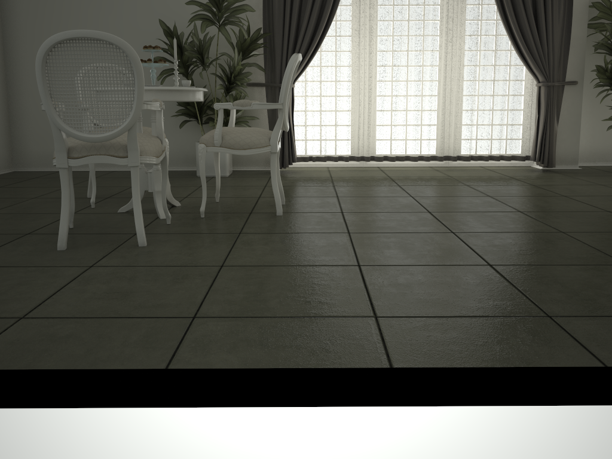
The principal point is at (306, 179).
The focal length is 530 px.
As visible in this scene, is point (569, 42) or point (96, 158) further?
point (569, 42)

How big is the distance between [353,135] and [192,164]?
1846 mm

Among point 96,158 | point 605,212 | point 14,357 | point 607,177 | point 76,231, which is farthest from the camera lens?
point 607,177

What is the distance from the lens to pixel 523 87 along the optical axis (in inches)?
228

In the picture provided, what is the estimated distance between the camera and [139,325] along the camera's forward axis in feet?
5.66

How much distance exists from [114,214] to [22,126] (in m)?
3.20

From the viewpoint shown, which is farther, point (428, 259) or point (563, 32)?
point (563, 32)

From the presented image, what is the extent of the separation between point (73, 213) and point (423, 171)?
3747mm

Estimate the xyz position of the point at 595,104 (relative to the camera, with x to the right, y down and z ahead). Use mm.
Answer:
(3381, -873, 6161)

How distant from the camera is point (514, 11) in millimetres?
5523

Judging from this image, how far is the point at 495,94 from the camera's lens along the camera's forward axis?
230 inches

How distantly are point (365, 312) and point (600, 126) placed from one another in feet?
18.2

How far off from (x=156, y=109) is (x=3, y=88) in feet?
13.3

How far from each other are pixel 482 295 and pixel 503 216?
5.15ft

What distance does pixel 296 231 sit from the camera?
9.88ft

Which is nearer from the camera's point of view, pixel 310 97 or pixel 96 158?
pixel 96 158

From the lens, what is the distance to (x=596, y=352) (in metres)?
1.52

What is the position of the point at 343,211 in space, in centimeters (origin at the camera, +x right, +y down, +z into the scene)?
(25, 22, 359)

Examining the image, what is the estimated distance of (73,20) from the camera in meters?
5.77

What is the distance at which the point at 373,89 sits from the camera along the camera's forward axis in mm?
5841

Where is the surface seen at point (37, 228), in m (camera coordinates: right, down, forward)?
(-1.59, 0.29, 3.12)

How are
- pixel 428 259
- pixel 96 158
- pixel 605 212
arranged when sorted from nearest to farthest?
1. pixel 428 259
2. pixel 96 158
3. pixel 605 212

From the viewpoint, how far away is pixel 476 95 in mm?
5844
